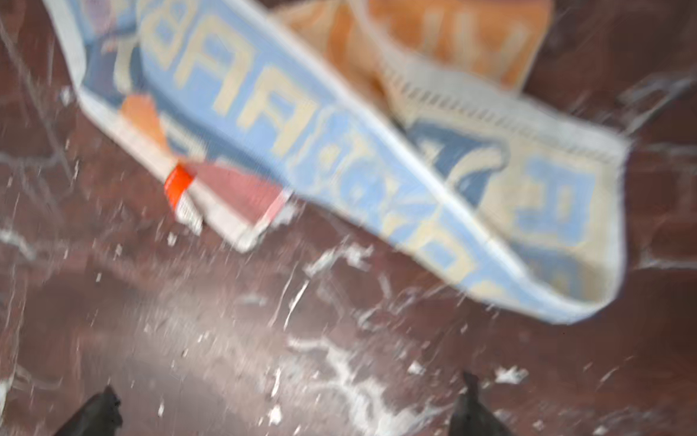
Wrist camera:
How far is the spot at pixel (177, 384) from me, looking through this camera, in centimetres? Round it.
27
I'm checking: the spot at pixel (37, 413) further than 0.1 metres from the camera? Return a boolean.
True
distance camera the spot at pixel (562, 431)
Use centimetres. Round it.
26
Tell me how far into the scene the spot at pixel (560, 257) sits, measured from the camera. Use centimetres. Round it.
23
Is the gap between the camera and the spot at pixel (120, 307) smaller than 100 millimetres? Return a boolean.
False
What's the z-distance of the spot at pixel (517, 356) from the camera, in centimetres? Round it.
26
